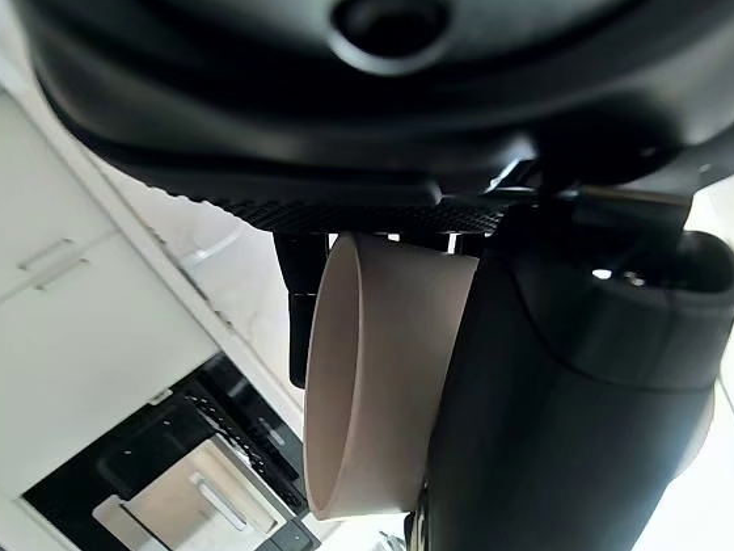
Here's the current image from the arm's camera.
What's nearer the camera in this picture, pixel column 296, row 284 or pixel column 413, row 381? Pixel column 413, row 381
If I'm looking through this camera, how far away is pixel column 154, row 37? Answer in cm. 4.4 cm
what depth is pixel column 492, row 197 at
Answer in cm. 8.1 cm
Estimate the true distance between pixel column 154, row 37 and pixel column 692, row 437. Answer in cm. 8.6 cm
